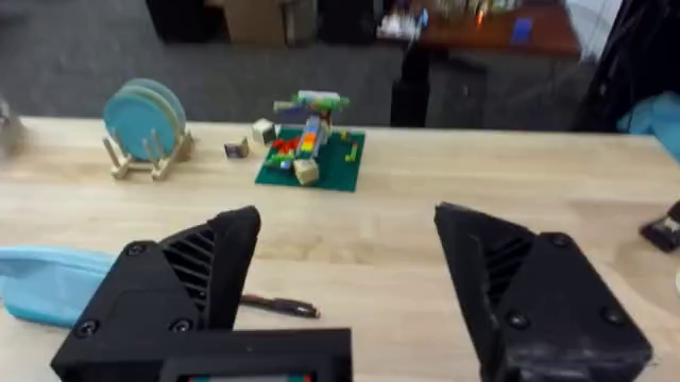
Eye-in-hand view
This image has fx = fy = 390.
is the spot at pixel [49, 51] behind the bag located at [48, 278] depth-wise yep
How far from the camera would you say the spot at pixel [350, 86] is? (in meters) 2.669 m
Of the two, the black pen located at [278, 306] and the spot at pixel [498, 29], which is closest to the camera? the black pen located at [278, 306]
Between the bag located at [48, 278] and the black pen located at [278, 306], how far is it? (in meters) 0.244 m
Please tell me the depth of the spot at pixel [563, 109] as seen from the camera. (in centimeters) 234.3 cm
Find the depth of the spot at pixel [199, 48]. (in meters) 3.208 m
